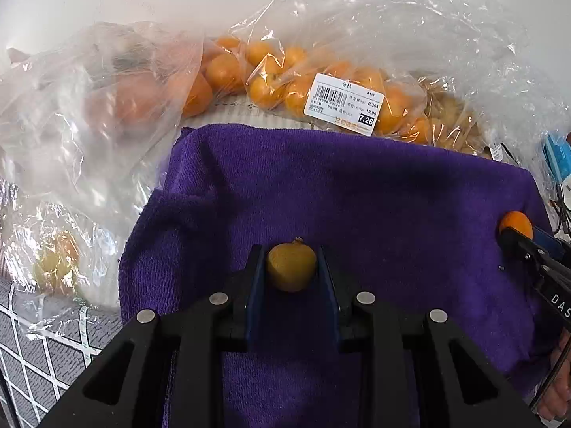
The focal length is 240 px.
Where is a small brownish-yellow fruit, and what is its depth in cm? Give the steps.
Position in the image: (291, 266)
Endpoints: (284, 242), (301, 290)
Size in the image = √((301 - 284)² + (290 - 242)²) = 51 px
Real size ≈ 2.5 cm
Depth = focal length × real size / size in the image = 240 × 2.5 / 51 = 11.8 cm
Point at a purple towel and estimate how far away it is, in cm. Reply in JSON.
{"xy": [334, 193], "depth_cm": 15.4}
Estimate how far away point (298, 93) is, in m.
0.180
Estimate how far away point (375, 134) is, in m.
0.186
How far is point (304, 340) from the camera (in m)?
0.111
